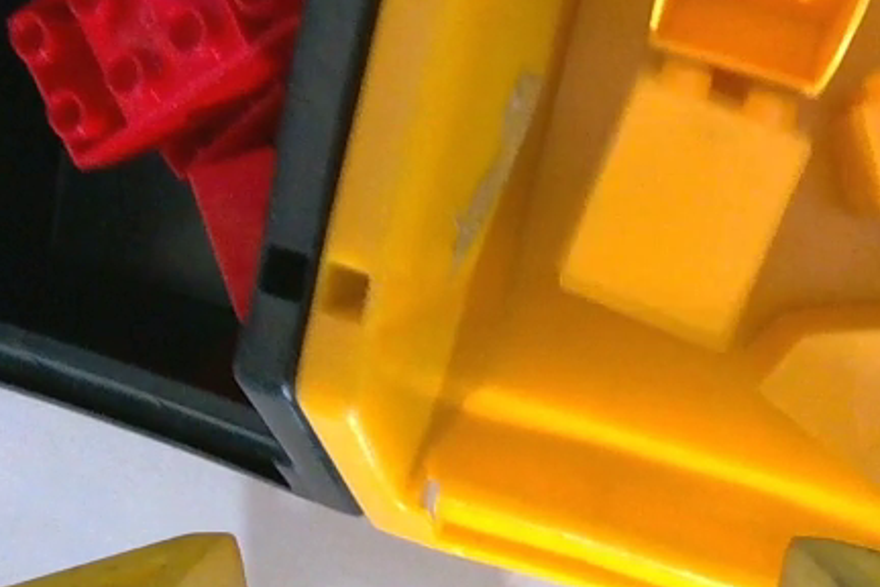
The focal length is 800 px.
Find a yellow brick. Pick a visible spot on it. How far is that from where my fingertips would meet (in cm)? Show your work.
Where the fingertips would meet: at (512, 573), depth ≈ 9.4 cm
Yellow brick: at (697, 180), depth ≈ 13.8 cm
Ahead = object depth − fingertip depth = 13.8 − 9.4 = 4.4 cm
Right of the fingertips ≈ 3.3 cm
Down from the fingertips ≈ -5.2 cm
Total distance = √(ahead² + right² + down²) = √(4.4² + 3.3² + (-5.2)²) = 7.6 cm
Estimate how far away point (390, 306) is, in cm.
11.0
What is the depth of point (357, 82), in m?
0.11
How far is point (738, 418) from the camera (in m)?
0.17
